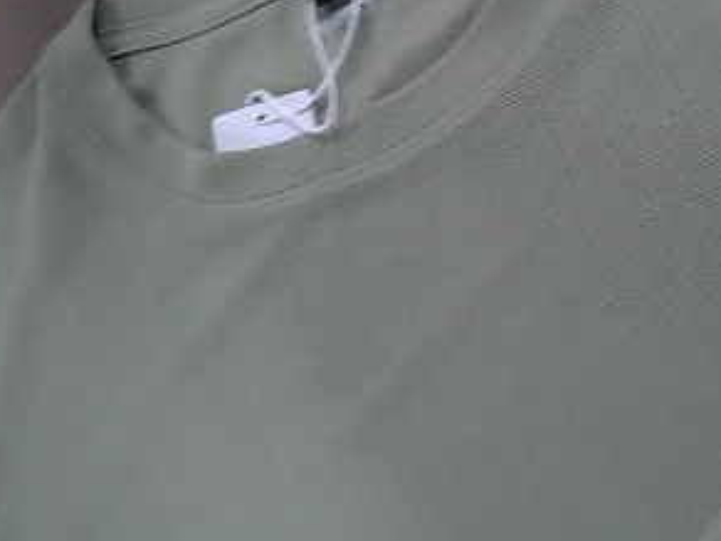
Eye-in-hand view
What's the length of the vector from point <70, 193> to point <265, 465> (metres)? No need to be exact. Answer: Looks like 0.13 metres.
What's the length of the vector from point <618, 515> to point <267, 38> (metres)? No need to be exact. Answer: Looks like 0.20 metres.
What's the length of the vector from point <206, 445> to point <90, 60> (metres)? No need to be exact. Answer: Looks like 0.15 metres.
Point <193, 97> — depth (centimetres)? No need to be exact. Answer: It's roughly 41 centimetres from the lens.
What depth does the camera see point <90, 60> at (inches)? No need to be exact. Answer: I'd say 17 inches.
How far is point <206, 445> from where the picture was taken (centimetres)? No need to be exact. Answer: Estimated at 40 centimetres.
